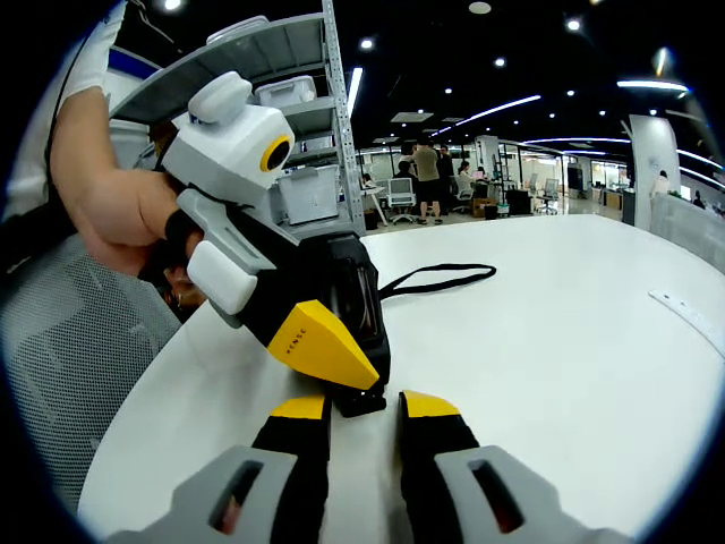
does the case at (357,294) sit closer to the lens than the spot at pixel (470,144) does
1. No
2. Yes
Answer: 2. Yes
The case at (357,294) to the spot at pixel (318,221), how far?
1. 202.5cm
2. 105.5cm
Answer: 2. 105.5cm
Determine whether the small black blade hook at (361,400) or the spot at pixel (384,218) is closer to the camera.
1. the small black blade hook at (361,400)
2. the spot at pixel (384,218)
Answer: 1. the small black blade hook at (361,400)
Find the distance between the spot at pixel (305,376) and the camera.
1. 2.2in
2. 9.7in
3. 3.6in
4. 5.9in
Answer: 4. 5.9in
